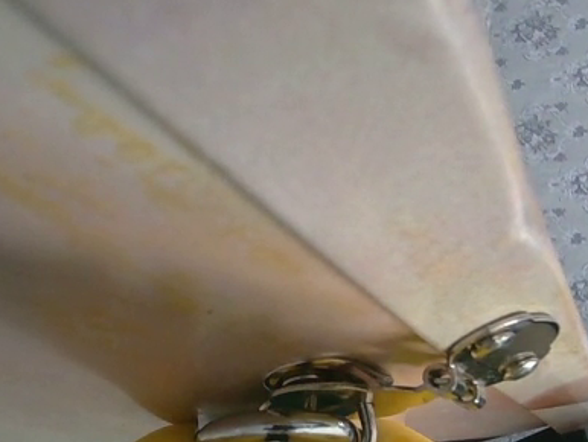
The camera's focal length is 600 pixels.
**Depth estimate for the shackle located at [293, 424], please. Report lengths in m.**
0.08

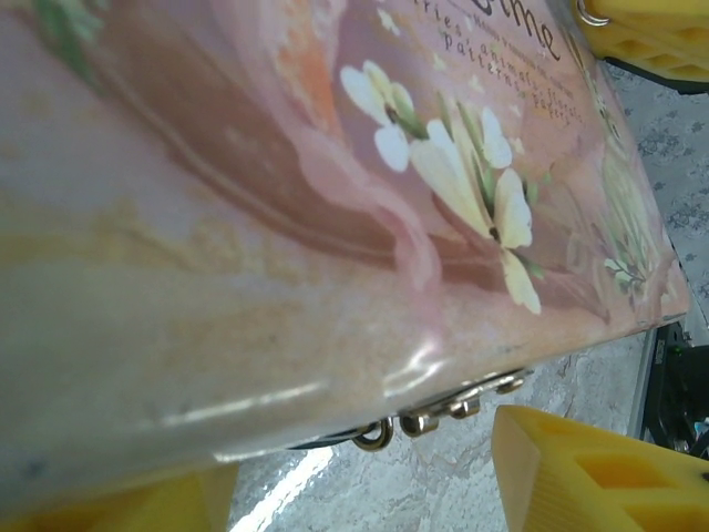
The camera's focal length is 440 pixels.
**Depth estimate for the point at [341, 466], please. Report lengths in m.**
0.13

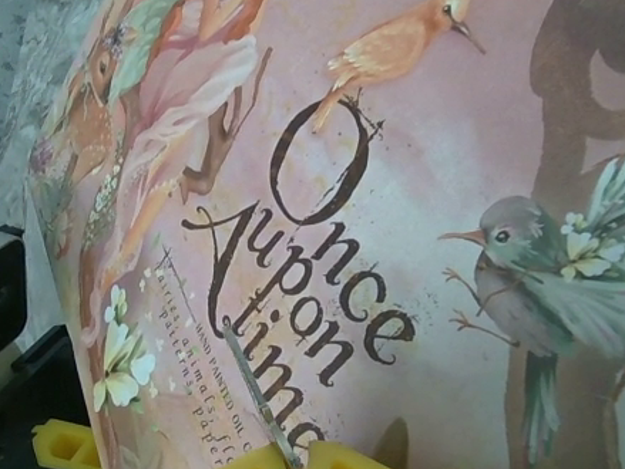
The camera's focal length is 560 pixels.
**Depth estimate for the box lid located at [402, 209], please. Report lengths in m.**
0.10

